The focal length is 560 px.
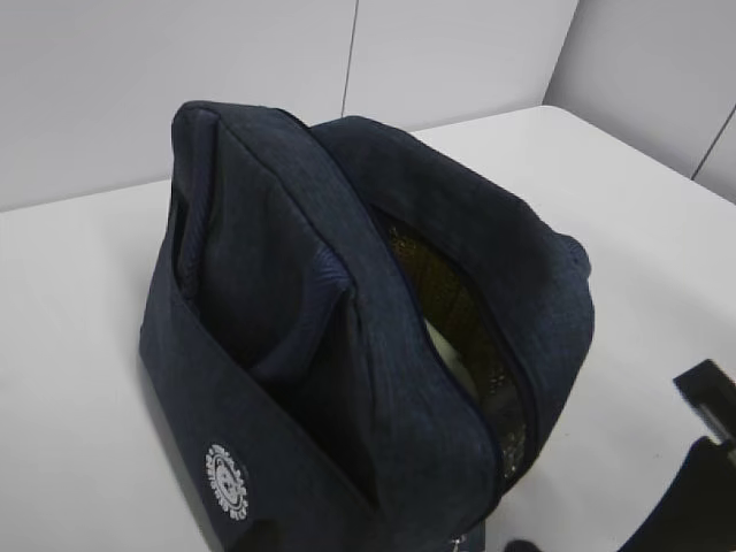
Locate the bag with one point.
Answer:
(346, 334)

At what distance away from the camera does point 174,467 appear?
0.507ft

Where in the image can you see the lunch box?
(443,343)

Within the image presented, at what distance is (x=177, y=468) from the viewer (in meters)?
0.154
